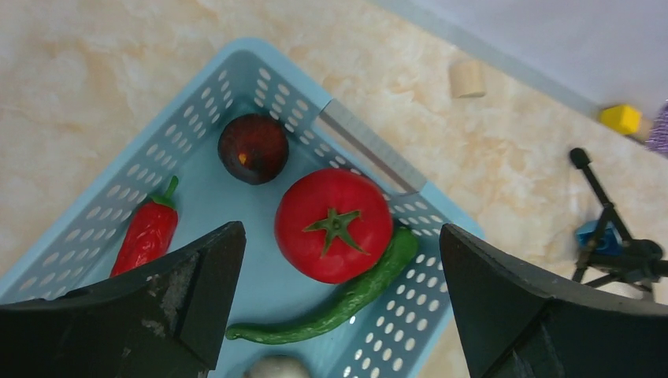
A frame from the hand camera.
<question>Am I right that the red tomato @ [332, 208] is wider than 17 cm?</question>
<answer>no</answer>
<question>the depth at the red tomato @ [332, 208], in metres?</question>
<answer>0.217 m</answer>
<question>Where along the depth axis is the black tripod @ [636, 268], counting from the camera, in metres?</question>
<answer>0.289 m</answer>
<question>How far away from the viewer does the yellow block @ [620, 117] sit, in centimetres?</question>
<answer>38.5 cm</answer>
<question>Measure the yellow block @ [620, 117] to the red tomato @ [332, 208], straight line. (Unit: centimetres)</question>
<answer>37.9 cm</answer>
